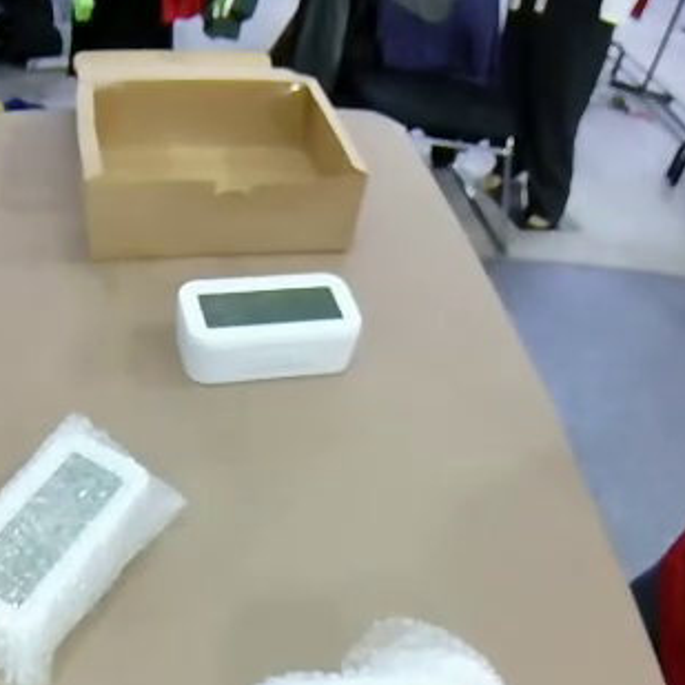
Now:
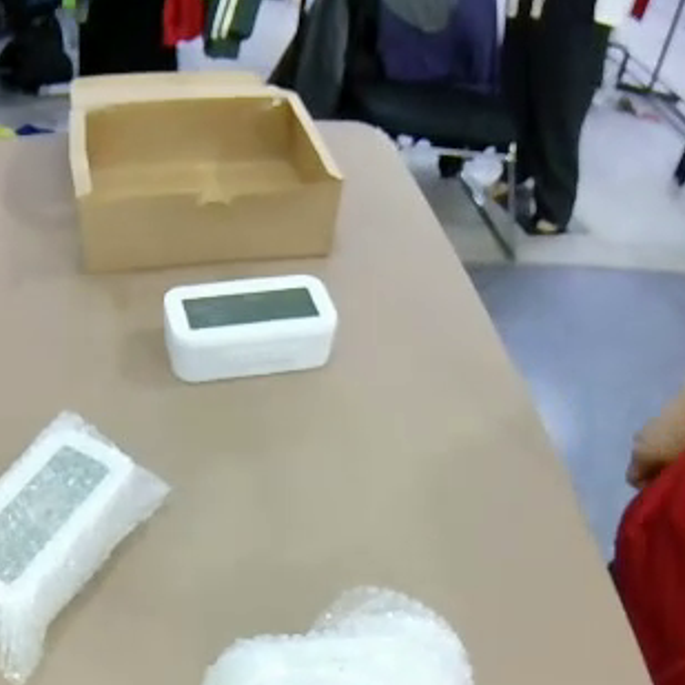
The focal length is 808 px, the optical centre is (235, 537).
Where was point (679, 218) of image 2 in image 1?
[670, 219]
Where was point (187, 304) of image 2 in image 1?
[203, 300]
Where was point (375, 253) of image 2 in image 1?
[394, 252]
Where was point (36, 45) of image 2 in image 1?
[26, 17]
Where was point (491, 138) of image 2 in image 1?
[487, 131]
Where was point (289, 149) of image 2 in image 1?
[306, 138]
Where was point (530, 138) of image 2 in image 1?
[527, 133]
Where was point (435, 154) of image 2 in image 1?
[428, 144]
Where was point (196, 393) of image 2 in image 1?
[209, 396]
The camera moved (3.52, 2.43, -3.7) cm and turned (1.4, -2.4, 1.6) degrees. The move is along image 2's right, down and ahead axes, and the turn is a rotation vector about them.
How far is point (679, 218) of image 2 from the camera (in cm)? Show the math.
In image 1: (670, 219)
Lens distortion: too large to triangulate
Depth ≈ 256.1 cm
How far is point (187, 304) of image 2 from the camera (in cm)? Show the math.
In image 1: (203, 300)
Lens distortion: too large to triangulate
Depth ≈ 63.7 cm
